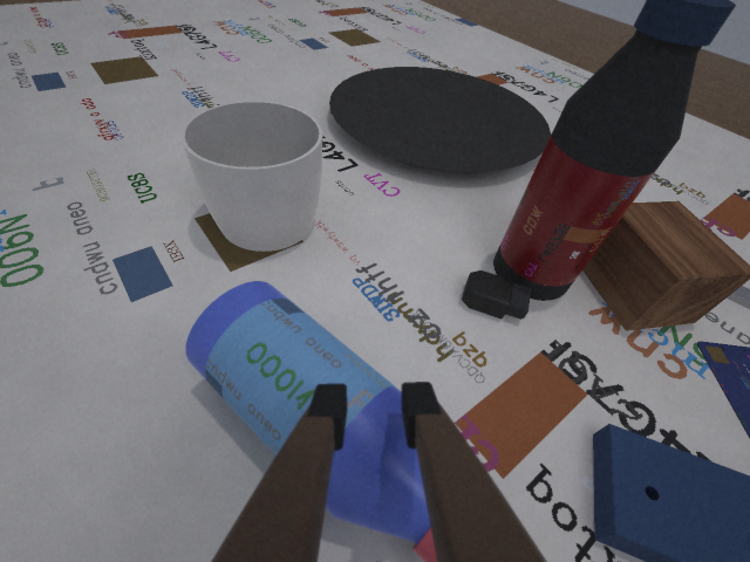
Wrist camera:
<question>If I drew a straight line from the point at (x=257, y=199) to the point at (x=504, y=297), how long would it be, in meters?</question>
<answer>About 0.157 meters</answer>
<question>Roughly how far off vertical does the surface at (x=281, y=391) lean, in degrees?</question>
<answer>About 60°</answer>
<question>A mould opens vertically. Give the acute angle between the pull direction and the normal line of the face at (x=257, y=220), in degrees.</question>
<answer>About 84°</answer>
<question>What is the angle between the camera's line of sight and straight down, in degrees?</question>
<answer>About 42°</answer>
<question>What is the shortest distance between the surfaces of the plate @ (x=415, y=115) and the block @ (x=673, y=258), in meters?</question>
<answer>About 0.096 meters</answer>
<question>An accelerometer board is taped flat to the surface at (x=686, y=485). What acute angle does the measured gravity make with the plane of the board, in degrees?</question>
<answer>About 90°</answer>
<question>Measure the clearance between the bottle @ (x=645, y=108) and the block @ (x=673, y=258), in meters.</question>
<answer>About 0.012 meters</answer>
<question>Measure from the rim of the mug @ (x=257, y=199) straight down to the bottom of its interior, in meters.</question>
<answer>About 0.063 meters</answer>
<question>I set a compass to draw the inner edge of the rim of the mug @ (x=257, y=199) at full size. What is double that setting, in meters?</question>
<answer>About 0.077 meters</answer>
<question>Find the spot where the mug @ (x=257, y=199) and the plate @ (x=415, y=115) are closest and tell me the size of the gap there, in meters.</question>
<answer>About 0.076 meters</answer>
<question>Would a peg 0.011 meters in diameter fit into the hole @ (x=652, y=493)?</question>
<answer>No</answer>
